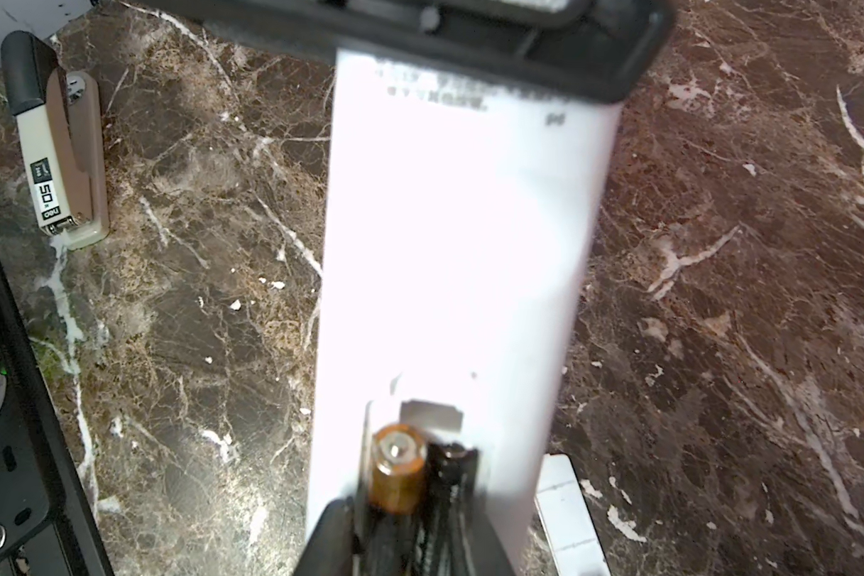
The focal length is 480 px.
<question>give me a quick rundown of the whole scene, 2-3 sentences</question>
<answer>A long white device with an open battery compartment fills the middle of the view, with black gripper fingers at the bottom edge. A cream and black stapler sits at the upper left on a brown marble-patterned surface with white veins. Part of a black object shows at the lower left, and a small white piece lies at the lower right.</answer>
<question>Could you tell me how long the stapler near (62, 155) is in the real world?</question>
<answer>5.9 inches.</answer>
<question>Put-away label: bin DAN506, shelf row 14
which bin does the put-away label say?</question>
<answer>The label says bin DAN506.</answer>
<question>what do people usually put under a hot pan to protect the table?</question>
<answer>A trivet or heatproof mat</answer>
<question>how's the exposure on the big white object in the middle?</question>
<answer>Overexposed, washed out</answer>
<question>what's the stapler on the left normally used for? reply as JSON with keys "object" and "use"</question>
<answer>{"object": "stapler", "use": "fastening sheets of paper together"}</answer>
